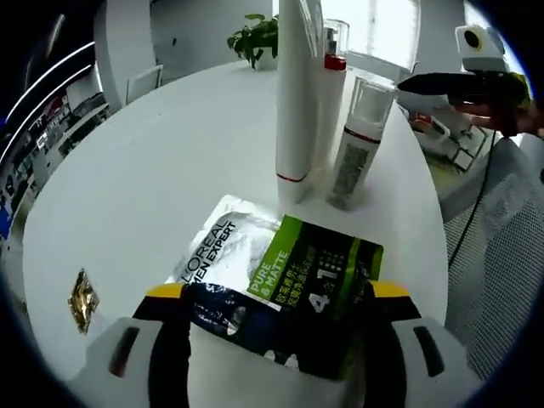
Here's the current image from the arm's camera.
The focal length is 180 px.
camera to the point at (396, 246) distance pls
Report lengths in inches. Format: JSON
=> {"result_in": 5.6}
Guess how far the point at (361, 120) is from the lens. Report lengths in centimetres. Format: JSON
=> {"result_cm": 9.5}
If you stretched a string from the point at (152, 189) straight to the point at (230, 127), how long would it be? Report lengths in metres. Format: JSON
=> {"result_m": 0.166}
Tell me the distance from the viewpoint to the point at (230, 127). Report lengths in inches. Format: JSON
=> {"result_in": 11.1}
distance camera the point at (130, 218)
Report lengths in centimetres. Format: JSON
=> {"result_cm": 16.1}
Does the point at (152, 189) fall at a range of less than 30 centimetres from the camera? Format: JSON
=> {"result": true}
